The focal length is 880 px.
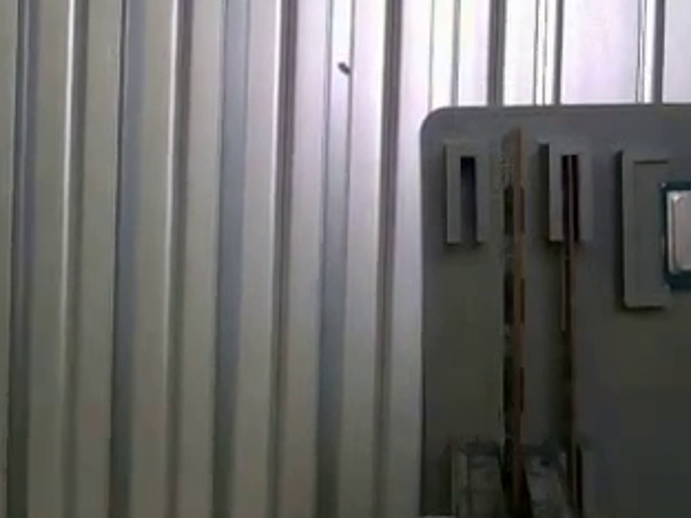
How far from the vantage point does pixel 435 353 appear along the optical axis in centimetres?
32.9

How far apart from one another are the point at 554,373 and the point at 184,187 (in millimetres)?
156

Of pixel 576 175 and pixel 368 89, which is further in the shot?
pixel 368 89

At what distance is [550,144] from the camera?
0.297m

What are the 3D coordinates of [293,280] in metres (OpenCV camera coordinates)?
(-0.019, 0.008, 0.338)

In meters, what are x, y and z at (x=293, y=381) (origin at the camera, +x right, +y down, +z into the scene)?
(-0.019, 0.046, 0.341)

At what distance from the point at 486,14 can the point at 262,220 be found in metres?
0.115

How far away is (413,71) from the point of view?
1.076ft

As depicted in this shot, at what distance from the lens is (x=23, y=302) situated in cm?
35.1

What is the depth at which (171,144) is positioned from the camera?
0.339m

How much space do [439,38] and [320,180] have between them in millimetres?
70

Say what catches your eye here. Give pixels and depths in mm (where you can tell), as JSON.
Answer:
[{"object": "grey fixture plate", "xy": [687, 415], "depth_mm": 319}, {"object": "ram", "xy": [510, 326]}]

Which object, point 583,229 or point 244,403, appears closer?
point 583,229

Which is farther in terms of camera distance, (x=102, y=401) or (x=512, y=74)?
(x=102, y=401)

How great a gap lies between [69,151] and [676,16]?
0.236 metres

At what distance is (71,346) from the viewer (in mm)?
350

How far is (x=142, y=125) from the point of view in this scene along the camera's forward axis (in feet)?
1.115

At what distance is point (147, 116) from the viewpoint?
0.339 meters
